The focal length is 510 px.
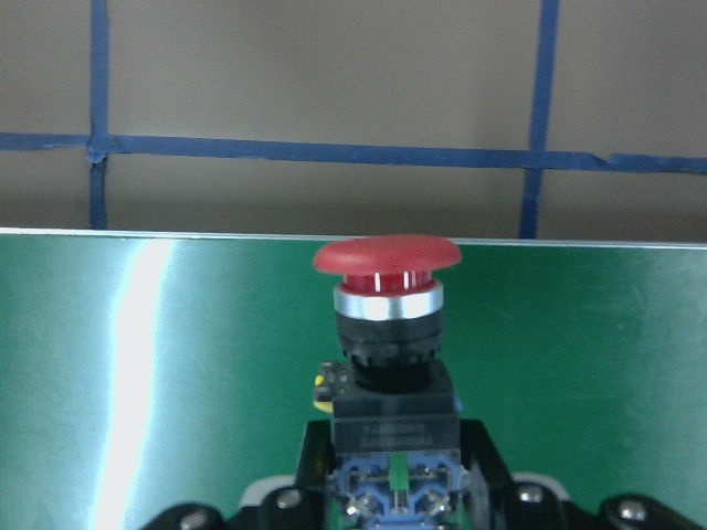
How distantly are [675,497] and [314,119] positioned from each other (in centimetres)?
27.1

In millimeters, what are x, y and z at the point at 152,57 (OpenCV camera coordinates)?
(-117, -120, 296)

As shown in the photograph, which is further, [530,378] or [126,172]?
[126,172]

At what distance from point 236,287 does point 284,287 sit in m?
0.021

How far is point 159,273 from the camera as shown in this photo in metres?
0.228

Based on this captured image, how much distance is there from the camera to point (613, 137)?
30.3 cm

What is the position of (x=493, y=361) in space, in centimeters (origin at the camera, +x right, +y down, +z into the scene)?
(6.4, 4.5, 23.9)

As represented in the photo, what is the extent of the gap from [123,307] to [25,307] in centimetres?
4.4

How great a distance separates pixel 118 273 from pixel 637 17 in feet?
1.018

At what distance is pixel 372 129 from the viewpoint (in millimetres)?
302

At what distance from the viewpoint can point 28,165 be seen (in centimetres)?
30.4

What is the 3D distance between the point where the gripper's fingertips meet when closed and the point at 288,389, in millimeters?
90

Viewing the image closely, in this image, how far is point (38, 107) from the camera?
30.0 cm

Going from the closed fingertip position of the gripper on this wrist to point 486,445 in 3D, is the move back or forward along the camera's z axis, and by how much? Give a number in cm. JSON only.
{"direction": "back", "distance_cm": 2.7}

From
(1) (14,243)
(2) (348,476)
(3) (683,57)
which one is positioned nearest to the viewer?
(2) (348,476)

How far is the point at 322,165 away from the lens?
0.305 m

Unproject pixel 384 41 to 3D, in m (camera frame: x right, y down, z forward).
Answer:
(0.017, -0.128, 0.294)

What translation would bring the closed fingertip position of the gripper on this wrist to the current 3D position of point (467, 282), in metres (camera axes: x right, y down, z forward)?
(0.039, -0.050, 0.074)

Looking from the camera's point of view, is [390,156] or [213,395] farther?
[390,156]

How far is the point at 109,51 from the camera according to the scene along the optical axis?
11.62 inches

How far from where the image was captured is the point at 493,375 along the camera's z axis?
24.0 cm

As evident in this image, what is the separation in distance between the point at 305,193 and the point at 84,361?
0.147 meters

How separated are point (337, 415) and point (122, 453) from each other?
0.518ft

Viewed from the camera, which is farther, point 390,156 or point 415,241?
point 390,156

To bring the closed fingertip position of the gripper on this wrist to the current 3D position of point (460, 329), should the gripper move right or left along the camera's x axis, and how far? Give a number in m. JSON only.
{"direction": "right", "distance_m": 0.036}

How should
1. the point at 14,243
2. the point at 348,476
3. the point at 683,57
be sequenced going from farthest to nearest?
the point at 683,57 > the point at 14,243 > the point at 348,476

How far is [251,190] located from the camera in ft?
1.006
